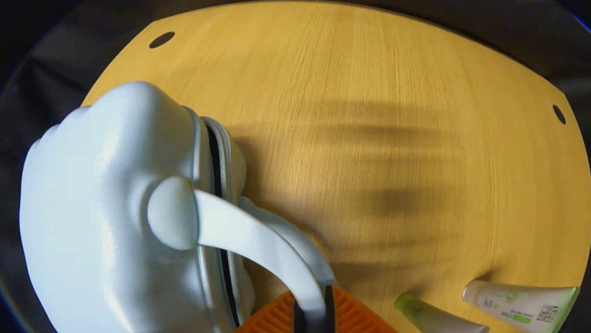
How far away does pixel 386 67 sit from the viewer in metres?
0.256

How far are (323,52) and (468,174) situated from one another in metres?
0.246

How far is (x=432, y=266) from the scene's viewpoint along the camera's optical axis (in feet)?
0.589

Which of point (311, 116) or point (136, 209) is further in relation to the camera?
point (311, 116)

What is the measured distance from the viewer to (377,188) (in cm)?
21.0

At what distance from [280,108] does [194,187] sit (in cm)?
15.6

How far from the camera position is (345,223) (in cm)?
20.3

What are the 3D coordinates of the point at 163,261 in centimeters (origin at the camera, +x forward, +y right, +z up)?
(9.6, -7.1, -5.2)

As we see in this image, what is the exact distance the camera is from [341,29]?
0.286m

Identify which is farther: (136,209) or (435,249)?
(435,249)

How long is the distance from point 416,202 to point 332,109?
0.462 ft

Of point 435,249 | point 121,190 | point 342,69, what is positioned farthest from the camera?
point 342,69

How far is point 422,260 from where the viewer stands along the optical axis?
183 mm

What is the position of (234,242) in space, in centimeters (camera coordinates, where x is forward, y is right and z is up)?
(10.7, -3.2, -4.3)

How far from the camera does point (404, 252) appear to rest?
188 millimetres

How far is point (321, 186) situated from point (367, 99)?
12.5 cm

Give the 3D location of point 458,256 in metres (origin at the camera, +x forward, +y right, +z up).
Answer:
(0.178, 0.171, -0.102)

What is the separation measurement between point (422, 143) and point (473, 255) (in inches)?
6.08

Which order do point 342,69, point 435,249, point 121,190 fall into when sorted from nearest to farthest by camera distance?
point 121,190, point 435,249, point 342,69

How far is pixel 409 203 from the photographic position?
0.664 feet

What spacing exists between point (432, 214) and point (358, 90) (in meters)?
0.174

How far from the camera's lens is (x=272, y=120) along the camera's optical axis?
0.791 feet

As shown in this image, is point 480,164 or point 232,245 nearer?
point 232,245
